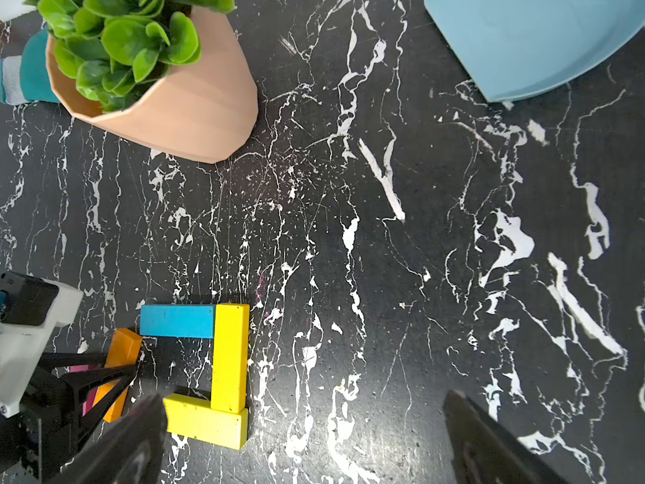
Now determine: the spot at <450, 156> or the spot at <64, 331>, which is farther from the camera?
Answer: spot at <64, 331>
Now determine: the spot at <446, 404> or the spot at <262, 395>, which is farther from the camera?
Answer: spot at <262, 395>
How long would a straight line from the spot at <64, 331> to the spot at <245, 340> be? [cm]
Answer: 26
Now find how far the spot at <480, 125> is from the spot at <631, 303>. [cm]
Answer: 16
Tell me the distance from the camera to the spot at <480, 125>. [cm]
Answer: 24
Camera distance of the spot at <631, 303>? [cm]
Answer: 21
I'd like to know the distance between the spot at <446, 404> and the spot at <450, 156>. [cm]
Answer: 19
